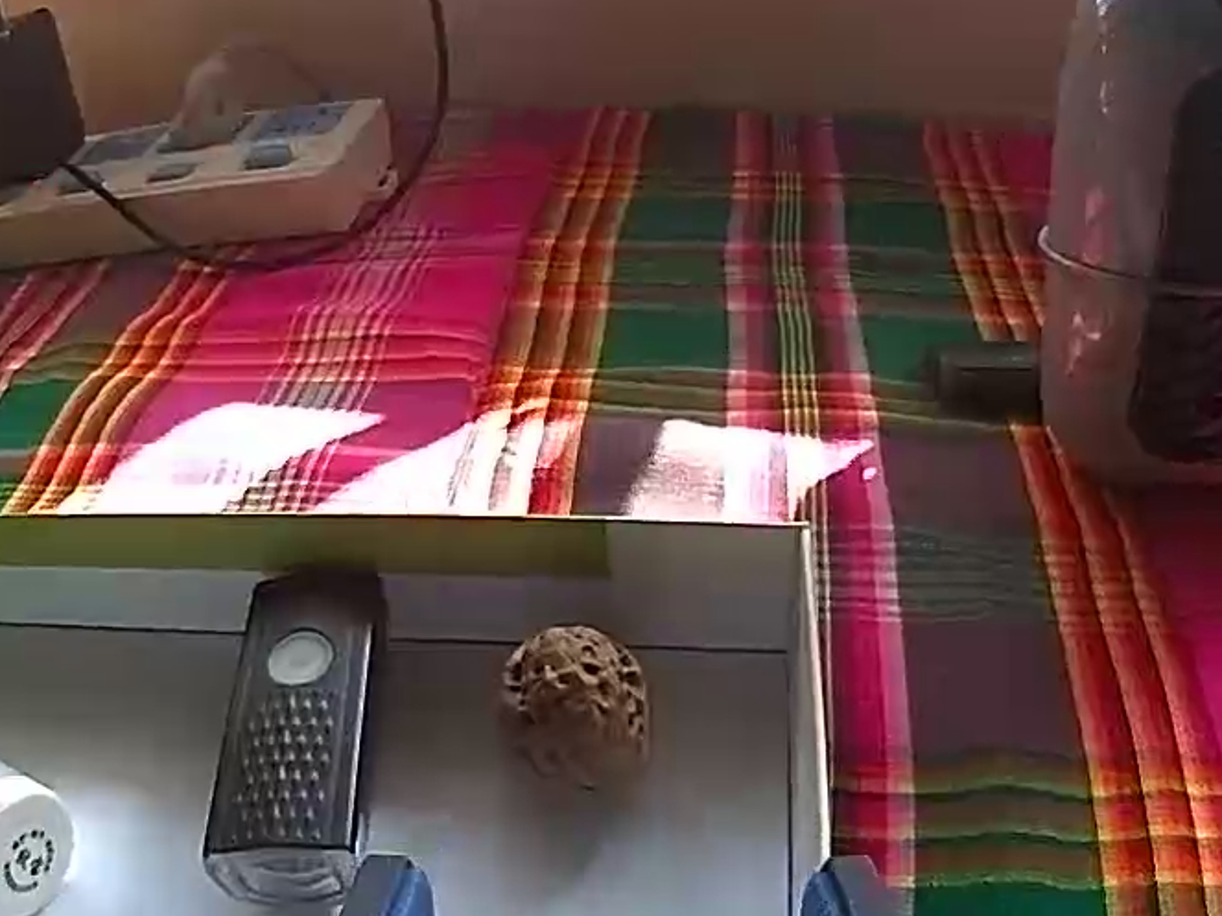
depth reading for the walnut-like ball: 19.1 centimetres
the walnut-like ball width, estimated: 2.5 centimetres
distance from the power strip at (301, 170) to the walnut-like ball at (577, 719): 27.0 centimetres
